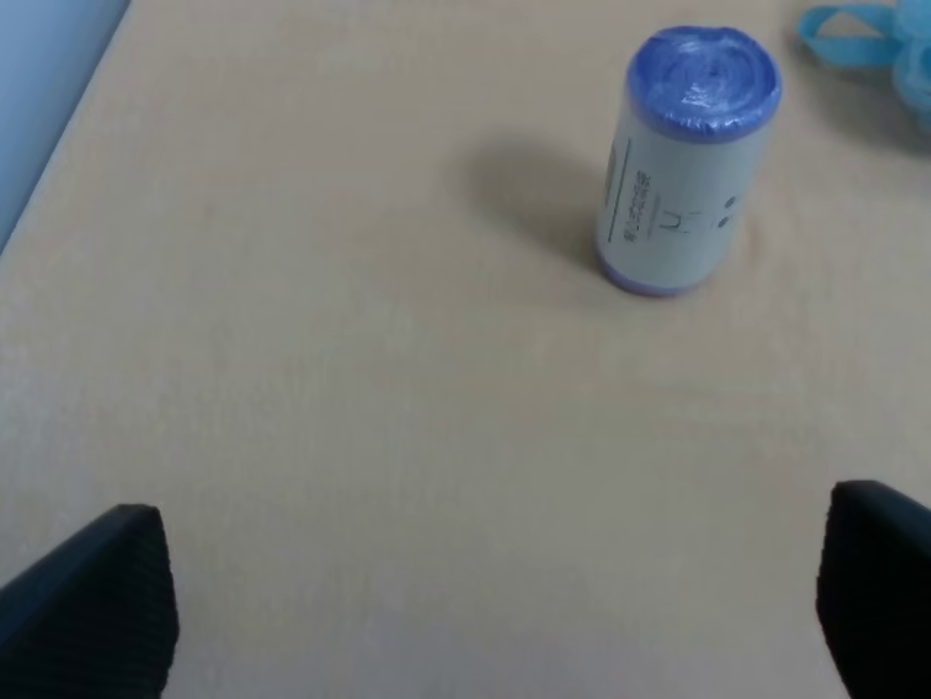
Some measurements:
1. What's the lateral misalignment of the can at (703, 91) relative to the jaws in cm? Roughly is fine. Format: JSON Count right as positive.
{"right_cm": 9}
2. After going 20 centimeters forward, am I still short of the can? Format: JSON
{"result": true}
